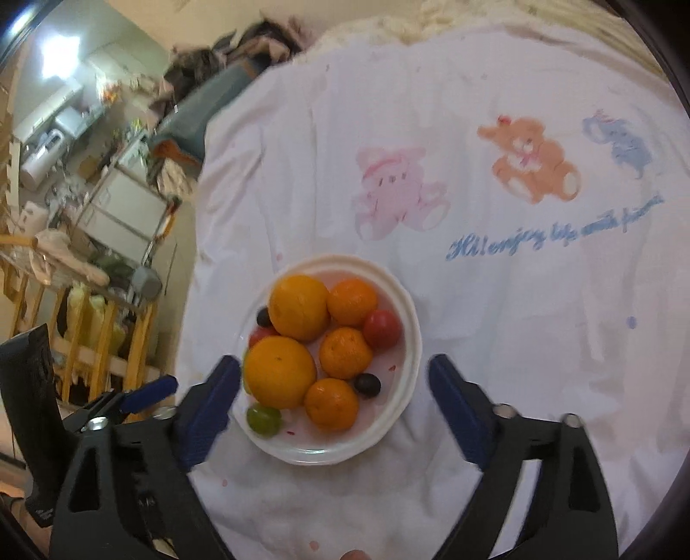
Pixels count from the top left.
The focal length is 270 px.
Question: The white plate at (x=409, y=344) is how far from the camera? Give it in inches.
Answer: 7.6

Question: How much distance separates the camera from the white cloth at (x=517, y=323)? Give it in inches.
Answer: 6.5

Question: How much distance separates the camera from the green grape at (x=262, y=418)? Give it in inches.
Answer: 8.0

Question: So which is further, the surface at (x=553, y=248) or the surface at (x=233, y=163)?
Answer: surface at (x=233, y=163)

